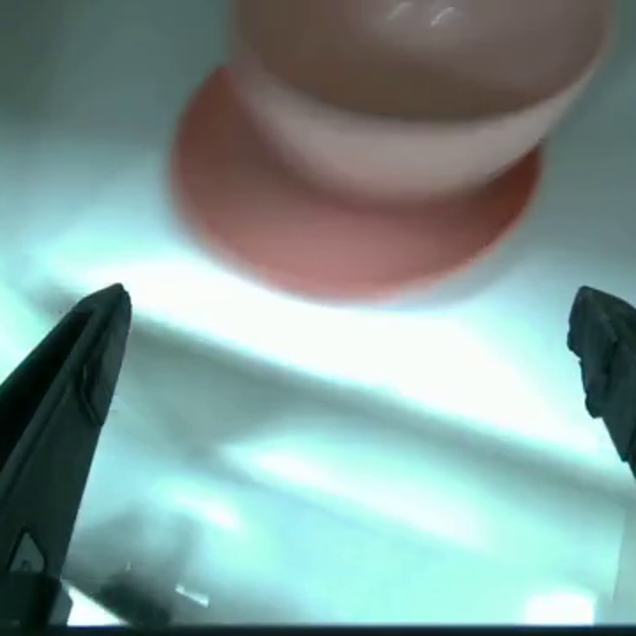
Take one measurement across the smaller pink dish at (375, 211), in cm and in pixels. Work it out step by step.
Actual size ~ 14.3 cm
Edge pixels: (172, 160), (496, 242)
Size in pixels = sqrt((496 - 172)**2 + (242 - 160)**2) = 334 px
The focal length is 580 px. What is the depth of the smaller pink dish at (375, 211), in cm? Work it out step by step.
Depth = focal length * actual size / size in pixels = 580 * 14.3 / 334 = 24.8 cm
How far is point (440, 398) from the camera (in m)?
0.218
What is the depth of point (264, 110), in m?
0.211
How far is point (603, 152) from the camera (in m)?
0.249
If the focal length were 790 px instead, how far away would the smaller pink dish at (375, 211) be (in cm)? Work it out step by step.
Depth = focal length * actual size / size in pixels = 790 * 14.3 / 334 = 33.8 cm
